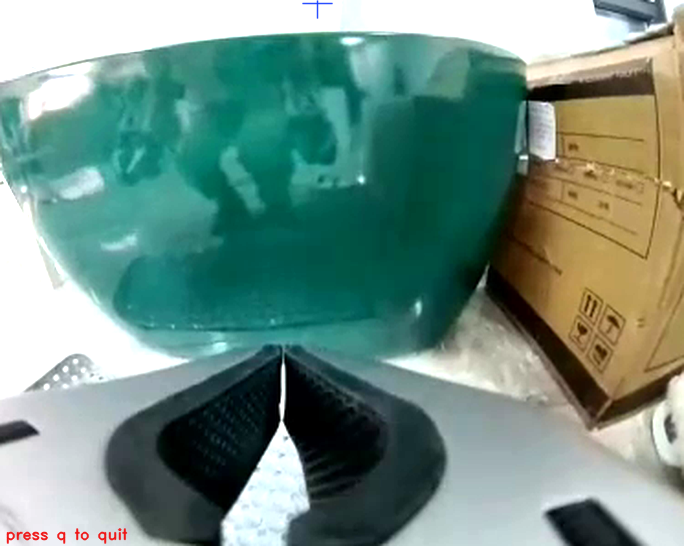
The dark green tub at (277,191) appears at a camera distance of 321 mm.
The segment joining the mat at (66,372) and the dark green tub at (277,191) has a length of 579 mm.
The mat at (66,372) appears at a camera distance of 403 mm.
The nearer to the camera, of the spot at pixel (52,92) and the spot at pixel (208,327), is the spot at pixel (52,92).
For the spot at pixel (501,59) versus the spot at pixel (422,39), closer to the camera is the spot at pixel (422,39).
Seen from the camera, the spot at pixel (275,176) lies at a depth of 309 mm.
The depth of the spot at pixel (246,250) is 369 mm.
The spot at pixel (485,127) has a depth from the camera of 318 mm.
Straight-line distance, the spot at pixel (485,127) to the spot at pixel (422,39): 140 mm.
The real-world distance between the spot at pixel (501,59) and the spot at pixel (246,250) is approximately 425 mm.
